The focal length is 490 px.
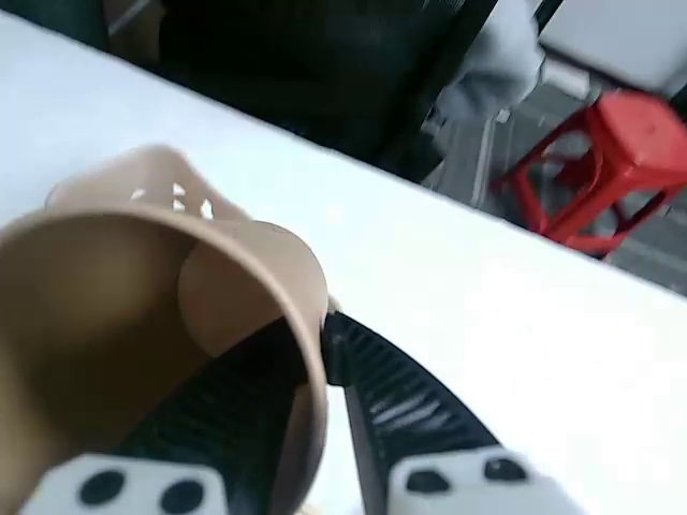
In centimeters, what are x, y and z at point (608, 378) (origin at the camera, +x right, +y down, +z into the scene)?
(24.6, 11.7, 44.6)

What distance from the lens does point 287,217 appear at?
0.450 metres

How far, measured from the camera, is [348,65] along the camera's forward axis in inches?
22.96

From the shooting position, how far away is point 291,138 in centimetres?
49.7

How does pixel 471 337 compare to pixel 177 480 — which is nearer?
pixel 177 480

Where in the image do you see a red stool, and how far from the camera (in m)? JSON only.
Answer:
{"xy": [628, 133], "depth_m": 1.169}

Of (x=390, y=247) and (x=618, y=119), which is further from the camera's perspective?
(x=618, y=119)

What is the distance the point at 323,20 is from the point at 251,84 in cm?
13.0

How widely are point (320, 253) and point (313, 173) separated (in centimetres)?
9.1

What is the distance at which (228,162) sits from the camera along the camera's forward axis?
1.525 ft

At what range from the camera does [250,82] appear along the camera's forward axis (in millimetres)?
621

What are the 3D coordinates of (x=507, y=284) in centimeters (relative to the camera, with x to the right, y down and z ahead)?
(16.4, 3.3, 47.1)

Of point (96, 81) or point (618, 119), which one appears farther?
point (618, 119)

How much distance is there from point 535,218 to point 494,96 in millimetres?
765

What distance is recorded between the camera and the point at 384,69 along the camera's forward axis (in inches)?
23.21

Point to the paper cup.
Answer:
(119,283)

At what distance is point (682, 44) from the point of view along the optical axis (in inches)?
68.27

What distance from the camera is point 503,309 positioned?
17.97 inches

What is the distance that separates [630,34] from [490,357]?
185.1 cm
